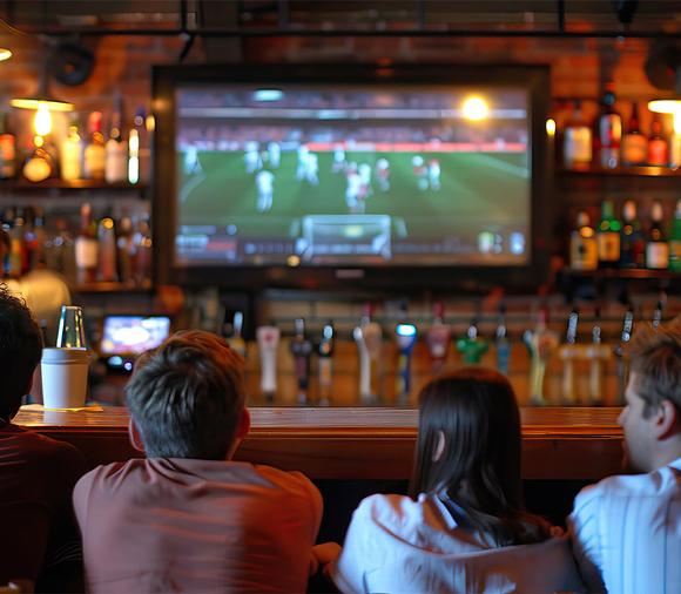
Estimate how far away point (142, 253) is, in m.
4.582
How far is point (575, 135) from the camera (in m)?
4.551
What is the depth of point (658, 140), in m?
4.621
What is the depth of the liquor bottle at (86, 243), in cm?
459.8
